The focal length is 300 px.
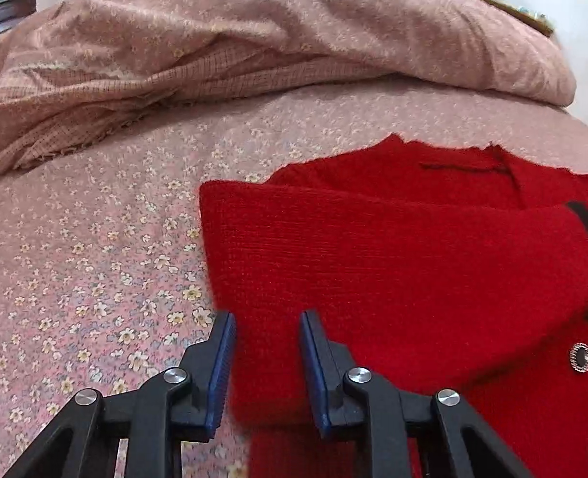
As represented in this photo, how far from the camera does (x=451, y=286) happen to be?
150 millimetres

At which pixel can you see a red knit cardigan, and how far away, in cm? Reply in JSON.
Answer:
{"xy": [412, 258], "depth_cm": 16.1}

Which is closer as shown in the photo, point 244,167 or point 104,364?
point 104,364

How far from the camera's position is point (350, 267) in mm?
155

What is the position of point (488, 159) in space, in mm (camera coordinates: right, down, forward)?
(214, -86, 266)

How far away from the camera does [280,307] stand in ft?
0.450

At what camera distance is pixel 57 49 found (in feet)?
0.728

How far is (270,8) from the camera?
0.254m

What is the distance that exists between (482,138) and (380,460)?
38.3 centimetres

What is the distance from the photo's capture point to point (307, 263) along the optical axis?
153 millimetres

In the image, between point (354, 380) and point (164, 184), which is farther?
point (164, 184)

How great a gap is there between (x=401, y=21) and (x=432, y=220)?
0.300 metres

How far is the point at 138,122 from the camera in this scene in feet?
0.999

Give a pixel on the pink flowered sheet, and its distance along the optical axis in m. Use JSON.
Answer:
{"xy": [50, 281], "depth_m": 0.165}

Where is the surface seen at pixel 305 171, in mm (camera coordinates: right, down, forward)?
(9, -51, 221)

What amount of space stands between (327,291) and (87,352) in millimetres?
142

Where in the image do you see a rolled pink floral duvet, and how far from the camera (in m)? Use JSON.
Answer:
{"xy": [267, 40], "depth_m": 0.270}

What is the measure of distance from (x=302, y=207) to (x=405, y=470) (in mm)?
150

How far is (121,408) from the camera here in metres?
0.062

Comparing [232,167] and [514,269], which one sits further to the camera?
[232,167]
